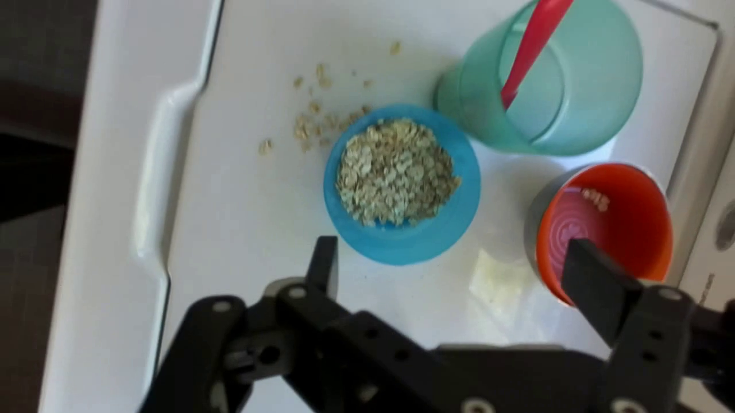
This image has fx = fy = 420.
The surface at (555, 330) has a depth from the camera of 418 mm.
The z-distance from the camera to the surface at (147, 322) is 357 mm.
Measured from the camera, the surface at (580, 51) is 272 mm away.
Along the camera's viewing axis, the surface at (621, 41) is 244 mm out.
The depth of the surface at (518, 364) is 92 mm.
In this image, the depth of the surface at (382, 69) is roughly 346 mm.
